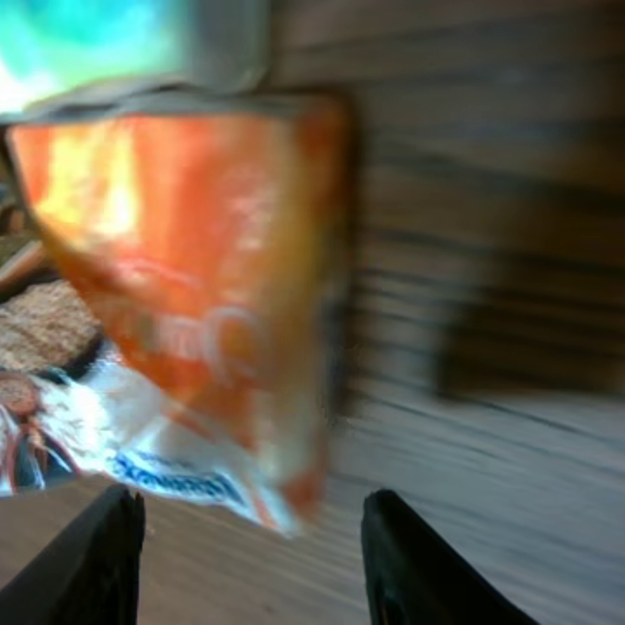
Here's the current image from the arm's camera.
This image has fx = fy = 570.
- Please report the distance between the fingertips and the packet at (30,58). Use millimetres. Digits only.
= 78
